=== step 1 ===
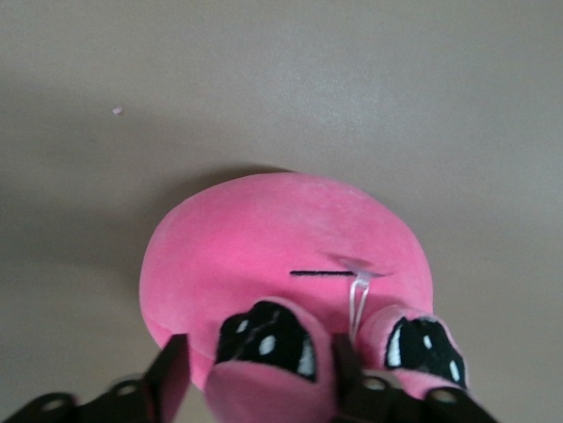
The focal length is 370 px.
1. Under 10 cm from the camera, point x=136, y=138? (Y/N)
N
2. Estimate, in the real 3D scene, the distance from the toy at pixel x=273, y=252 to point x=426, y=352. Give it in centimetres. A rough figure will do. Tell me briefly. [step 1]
approx 8 cm
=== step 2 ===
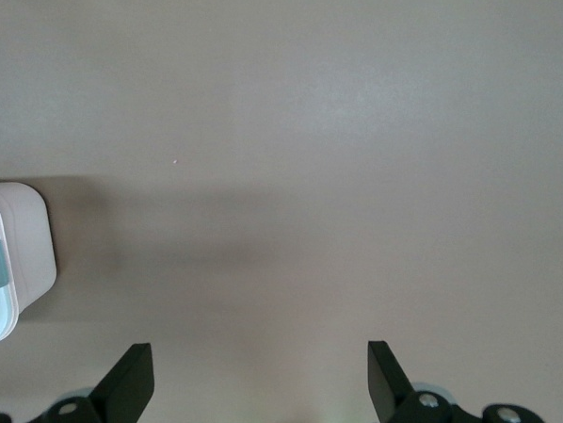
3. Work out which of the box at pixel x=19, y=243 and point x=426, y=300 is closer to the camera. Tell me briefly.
Should be the box at pixel x=19, y=243.
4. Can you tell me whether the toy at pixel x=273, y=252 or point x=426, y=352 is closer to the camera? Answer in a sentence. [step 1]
Pretty sure it's point x=426, y=352.
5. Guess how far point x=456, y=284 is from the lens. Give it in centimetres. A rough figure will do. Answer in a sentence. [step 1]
I'd estimate 34 cm.
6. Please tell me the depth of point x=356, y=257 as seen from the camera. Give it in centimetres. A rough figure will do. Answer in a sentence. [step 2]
It's roughly 61 cm from the lens.
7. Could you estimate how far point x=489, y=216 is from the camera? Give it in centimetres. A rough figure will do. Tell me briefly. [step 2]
59 cm, roughly.
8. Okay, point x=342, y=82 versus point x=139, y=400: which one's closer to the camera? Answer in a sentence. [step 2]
Point x=139, y=400 is nearer the lens.
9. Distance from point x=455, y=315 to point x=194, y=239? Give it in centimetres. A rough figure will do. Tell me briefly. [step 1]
About 28 cm, straight-line.
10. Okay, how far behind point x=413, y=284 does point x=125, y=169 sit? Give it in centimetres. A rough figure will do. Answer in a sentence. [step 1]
I'd say 7 cm.
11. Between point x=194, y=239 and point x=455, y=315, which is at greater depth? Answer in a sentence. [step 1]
Point x=455, y=315, it's more distant.
